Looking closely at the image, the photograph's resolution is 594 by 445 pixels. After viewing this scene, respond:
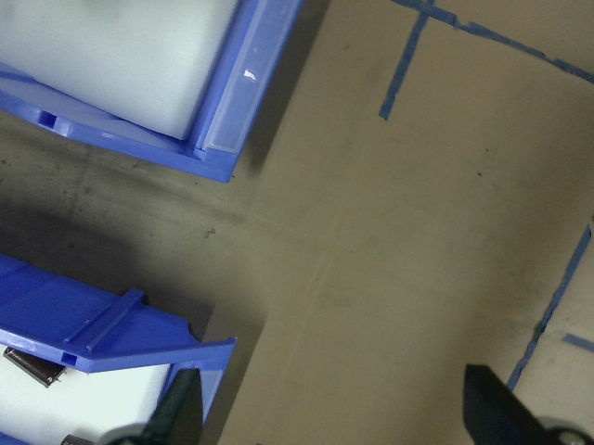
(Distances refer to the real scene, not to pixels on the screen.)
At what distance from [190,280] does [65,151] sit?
0.562 ft

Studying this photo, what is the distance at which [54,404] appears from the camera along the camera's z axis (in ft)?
1.410

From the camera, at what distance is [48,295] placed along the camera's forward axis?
14.97 inches

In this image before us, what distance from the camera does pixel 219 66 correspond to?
1.224 ft

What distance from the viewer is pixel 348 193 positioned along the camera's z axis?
0.419m

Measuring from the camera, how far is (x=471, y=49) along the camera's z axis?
1.298 ft

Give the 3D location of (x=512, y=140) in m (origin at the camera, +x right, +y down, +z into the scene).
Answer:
(0.204, -0.078, 0.412)

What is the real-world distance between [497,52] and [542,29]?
4.6cm

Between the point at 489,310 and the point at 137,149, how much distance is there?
0.369m

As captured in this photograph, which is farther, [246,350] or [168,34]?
[246,350]

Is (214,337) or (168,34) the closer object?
(168,34)

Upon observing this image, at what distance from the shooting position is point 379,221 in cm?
42.5

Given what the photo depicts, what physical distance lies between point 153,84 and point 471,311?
0.383 metres

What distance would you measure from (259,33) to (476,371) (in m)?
0.296

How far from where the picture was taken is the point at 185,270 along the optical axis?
0.431 meters

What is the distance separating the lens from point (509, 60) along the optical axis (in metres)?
0.398

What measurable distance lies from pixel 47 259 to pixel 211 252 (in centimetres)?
16.3

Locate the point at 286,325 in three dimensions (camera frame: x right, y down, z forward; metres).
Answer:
(-0.015, 0.108, 0.443)

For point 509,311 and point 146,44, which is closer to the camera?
point 146,44

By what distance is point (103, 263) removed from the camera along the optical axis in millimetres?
429

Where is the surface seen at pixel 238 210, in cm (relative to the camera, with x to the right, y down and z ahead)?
(-6.1, -1.1, 42.1)
